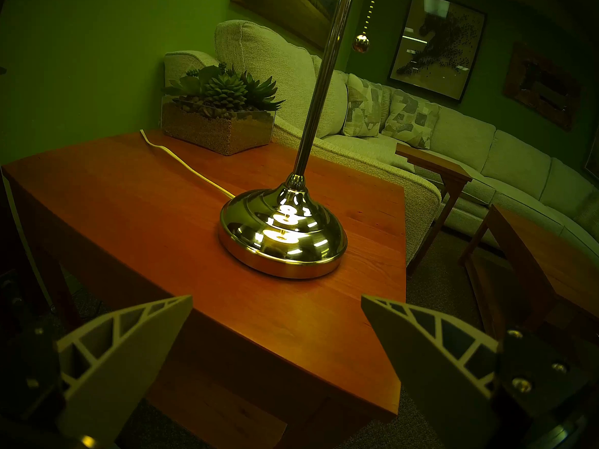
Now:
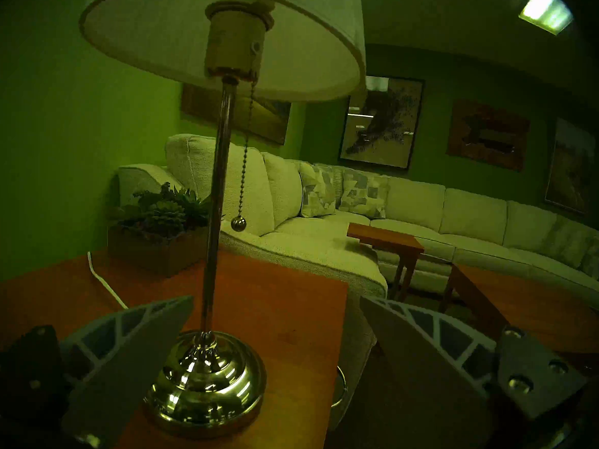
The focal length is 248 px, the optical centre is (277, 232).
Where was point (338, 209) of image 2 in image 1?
[381, 133]
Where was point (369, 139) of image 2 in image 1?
[425, 61]
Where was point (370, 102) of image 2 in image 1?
[430, 22]
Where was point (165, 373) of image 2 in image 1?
[252, 216]
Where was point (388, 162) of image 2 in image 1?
[441, 91]
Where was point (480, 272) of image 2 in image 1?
[517, 217]
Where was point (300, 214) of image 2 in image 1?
[341, 132]
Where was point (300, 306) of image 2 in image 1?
[360, 195]
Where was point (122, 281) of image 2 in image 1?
[181, 154]
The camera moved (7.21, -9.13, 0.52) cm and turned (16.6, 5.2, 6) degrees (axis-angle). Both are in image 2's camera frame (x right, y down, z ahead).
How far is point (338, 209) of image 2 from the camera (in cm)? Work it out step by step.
In image 1: (381, 133)
Lens distortion: small
With the camera's turn undone = (381, 133) rotated by (-16.6, -5.2, -6) degrees = (343, 203)
Disparity in y = 203 - 209 = -6 px, too small to triangulate
Depth ≈ 241.3 cm
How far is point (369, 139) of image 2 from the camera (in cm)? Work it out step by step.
In image 1: (425, 61)
Lens distortion: too large to triangulate
Depth ≈ 269.0 cm
